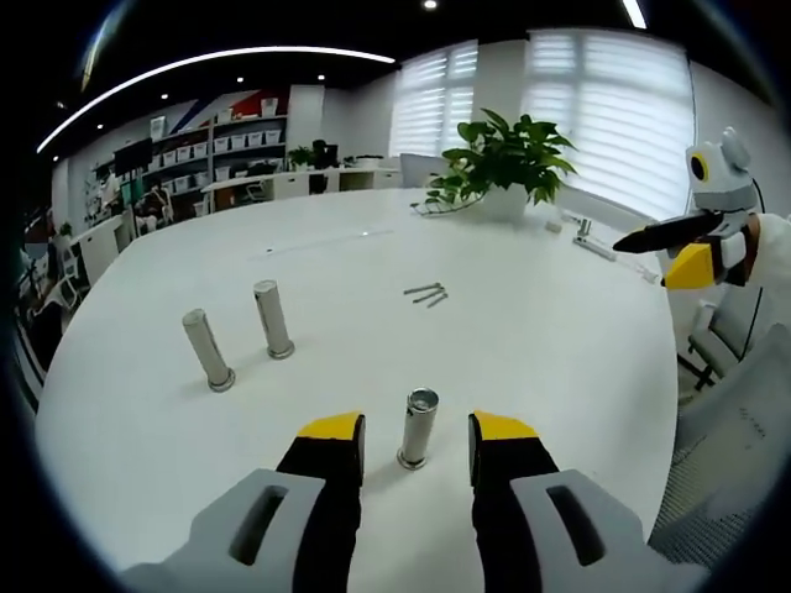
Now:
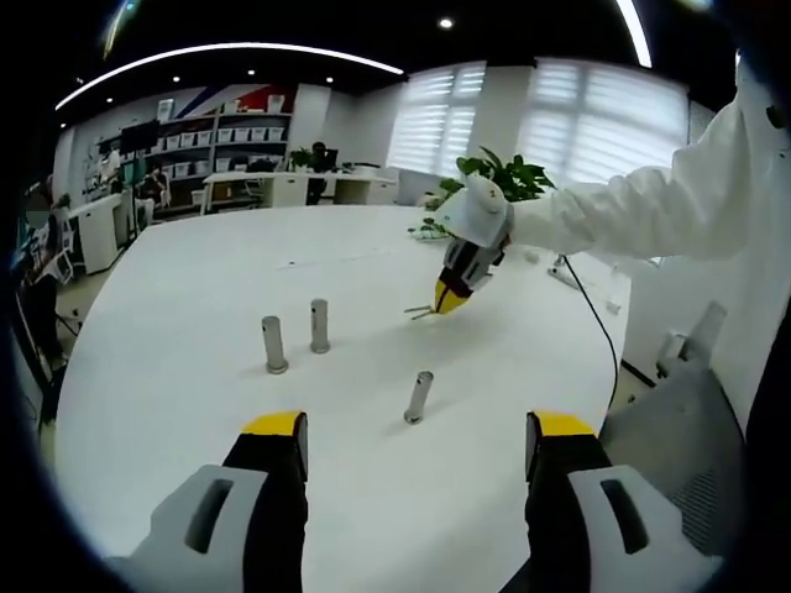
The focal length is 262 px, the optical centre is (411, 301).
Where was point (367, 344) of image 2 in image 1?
[348, 341]
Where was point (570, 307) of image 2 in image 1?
[604, 279]
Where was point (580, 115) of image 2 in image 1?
[582, 84]
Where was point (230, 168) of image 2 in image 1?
[230, 176]
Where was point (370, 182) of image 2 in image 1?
[373, 172]
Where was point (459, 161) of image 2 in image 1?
[460, 127]
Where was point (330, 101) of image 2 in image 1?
[325, 99]
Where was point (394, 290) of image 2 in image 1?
[392, 270]
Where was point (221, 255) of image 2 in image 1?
[197, 253]
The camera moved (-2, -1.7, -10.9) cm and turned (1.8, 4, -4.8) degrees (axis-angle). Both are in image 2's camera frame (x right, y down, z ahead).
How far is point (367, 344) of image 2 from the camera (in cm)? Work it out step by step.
Match in image 1: (348, 341)
Lens distortion: small
With the camera's turn undone = (348, 341) rotated by (-1.8, -4, 4.8) degrees = (324, 344)
Disparity in x = 324 - 367 = -43 px
Pixels from centre = 324 - 411 = -87 px
Depth = (focal length * move right - pixels from centre * move ahead) / disparity = (262 * (-2) - (-87) * (-10.9)) / (-43) = (-524 - 948.3) / (-43) = -1472.3 / (-43) = 34.2 cm
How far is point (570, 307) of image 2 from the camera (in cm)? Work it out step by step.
Match in image 1: (604, 279)
Lens distortion: too large to triangulate
Depth by eye ~ 60.2 cm
